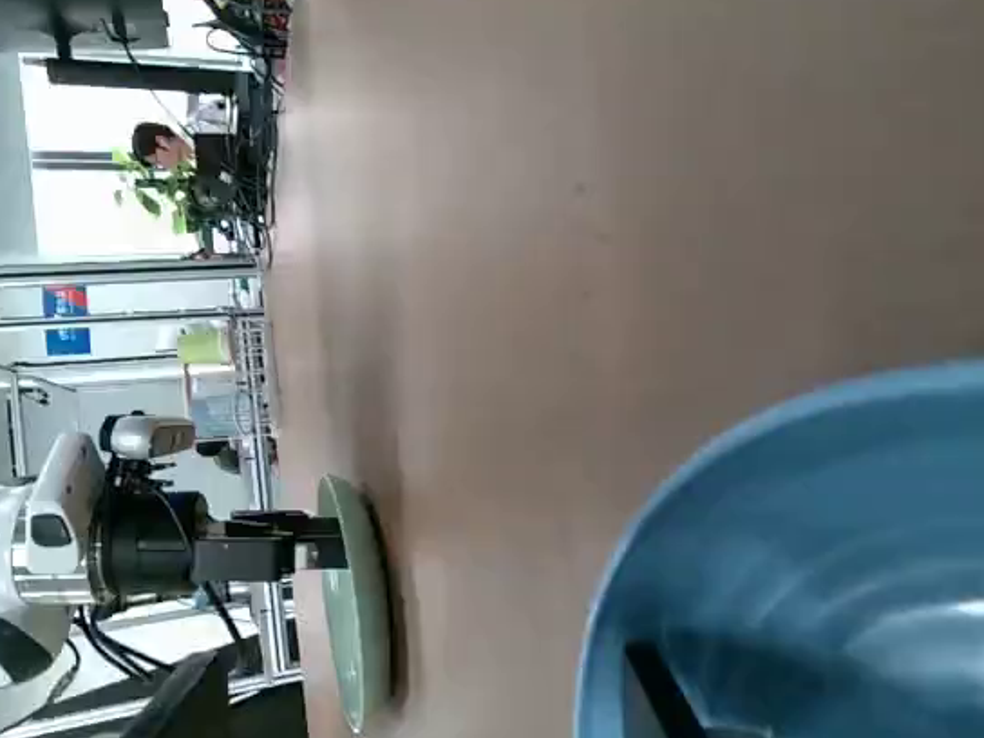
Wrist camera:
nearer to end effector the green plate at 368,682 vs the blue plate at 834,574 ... The blue plate
